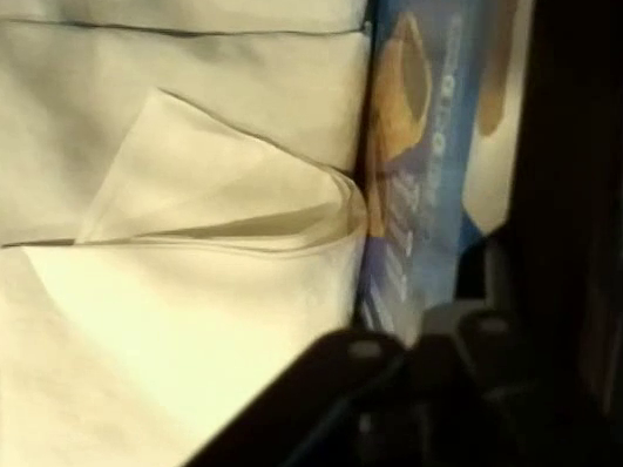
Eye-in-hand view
**Where along the depth axis is the point at (434, 413), counting from the camera in cm?**
11.9

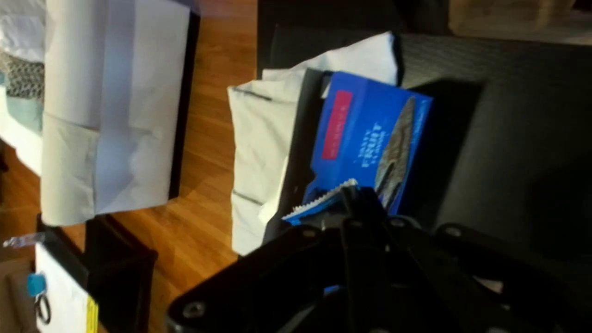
**Where along the depth axis is the point at (10, 229), counting from the camera in cm?**
381.8

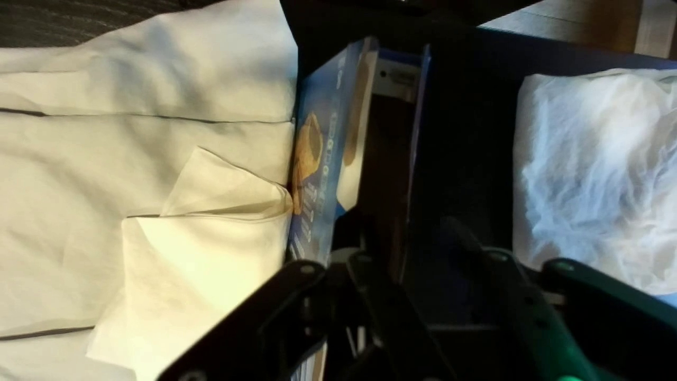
**Where along the depth axis is the point at (621, 47), counting from the camera in cm?**
132.3

